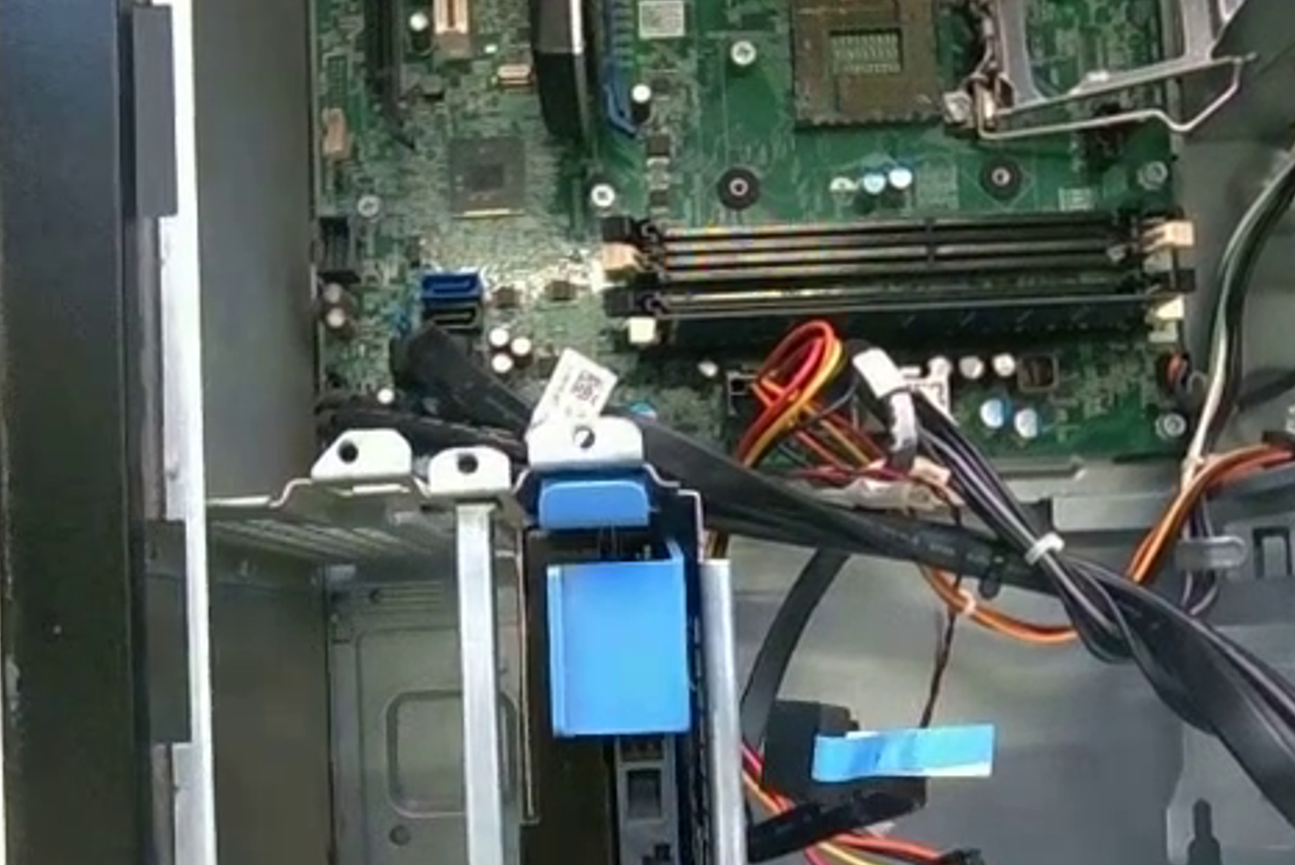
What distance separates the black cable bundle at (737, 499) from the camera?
roughly 24.2 centimetres
